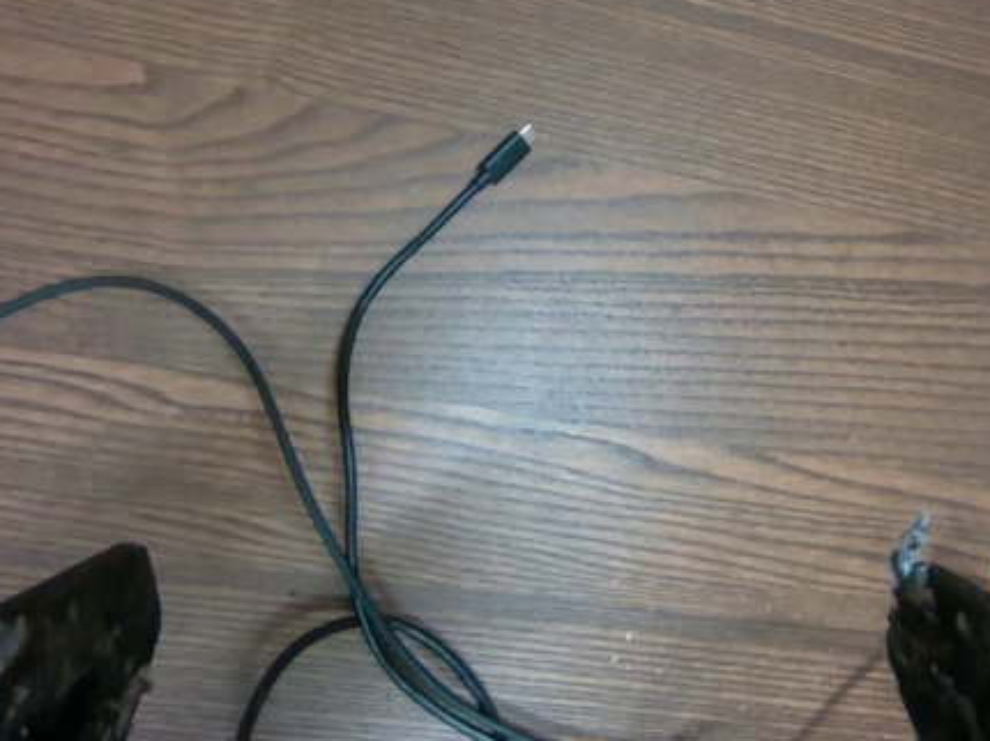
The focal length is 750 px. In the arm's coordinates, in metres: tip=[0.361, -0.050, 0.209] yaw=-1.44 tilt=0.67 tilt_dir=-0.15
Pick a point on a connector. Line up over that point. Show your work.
Connector: pixel (505, 155)
Going straight down, the gripper lands at: (417, 503)
Gap right in the picture ≈ 0.033 m
Gap up in the picture ≈ 0.151 m
Picture right, in the arm's axes = (cos(yaw), sin(yaw)) = (cos(-1.44), sin(-1.44)) = (0.130, -0.991)
Picture up, in the arm's axes = (-sin(yaw), cos(yaw)) = (0.991, 0.130)
Move = gap right * picture right + gap up * picture up = 0.033 * (0.130, -0.991) + 0.151 * (0.991, 0.130) = (0.154, -0.013) m
New position = tip + move = (0.361, -0.050) + (0.154, -0.013) = (0.515, -0.063) m
Distance to move = sqrt(0.154^2 + (-0.013)^2) = 0.155 m
Lined up to begin with (within 0.02 m)? 0.155 >= 0.02, so no
